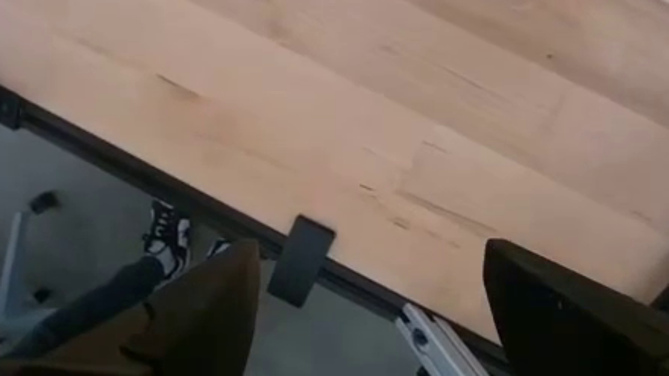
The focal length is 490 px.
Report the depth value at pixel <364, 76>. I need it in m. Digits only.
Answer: 0.251
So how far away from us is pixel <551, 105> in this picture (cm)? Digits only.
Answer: 23.5
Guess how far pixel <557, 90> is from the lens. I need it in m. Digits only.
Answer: 0.232
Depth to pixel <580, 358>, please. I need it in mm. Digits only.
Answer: 75
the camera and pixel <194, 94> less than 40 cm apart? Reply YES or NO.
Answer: YES
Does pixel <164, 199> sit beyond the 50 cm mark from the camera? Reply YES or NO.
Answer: NO
